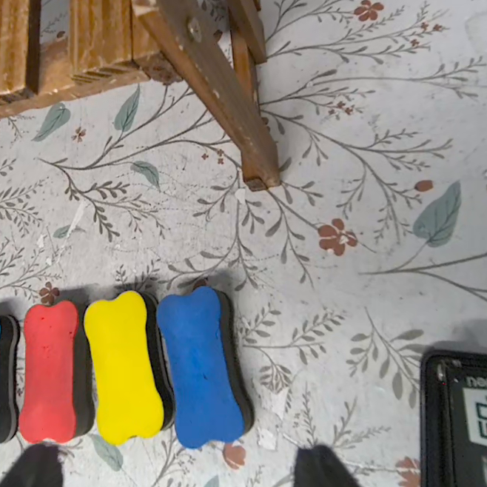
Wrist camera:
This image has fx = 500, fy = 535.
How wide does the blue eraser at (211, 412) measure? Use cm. About 3.4 cm across.
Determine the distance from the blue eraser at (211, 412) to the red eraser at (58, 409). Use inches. The distance is about 3.6 in.
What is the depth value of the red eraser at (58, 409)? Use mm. Looks like 277 mm.
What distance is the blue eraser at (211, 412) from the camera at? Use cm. About 24.4 cm.
